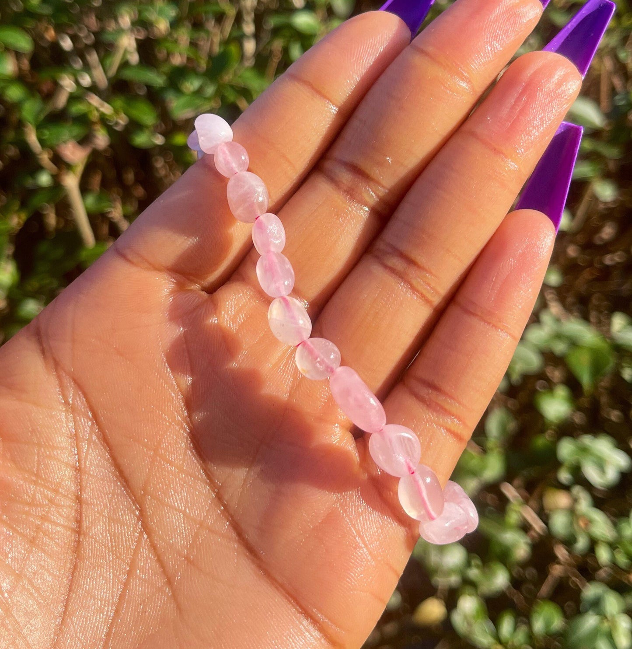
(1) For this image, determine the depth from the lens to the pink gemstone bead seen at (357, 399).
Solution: Close to 16.3 centimetres.
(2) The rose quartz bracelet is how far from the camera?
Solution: It's roughly 16.6 centimetres from the lens.
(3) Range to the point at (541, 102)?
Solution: Depth: 16.8 centimetres.
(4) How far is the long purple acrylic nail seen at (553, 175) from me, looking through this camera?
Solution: Around 17.3 centimetres.
